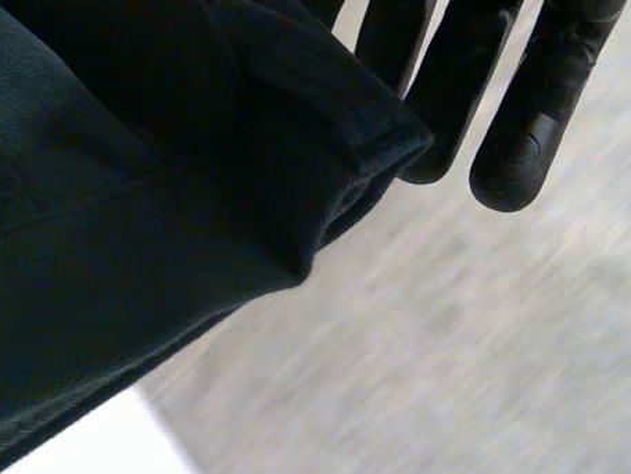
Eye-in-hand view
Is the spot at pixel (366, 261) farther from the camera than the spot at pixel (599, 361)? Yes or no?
yes
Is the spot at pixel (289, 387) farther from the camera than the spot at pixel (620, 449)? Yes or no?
yes
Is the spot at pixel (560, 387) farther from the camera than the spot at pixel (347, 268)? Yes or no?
no
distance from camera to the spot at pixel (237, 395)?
0.758 meters
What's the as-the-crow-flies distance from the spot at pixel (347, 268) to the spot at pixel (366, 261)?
0.028 meters
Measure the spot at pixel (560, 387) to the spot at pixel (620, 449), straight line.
0.086 meters
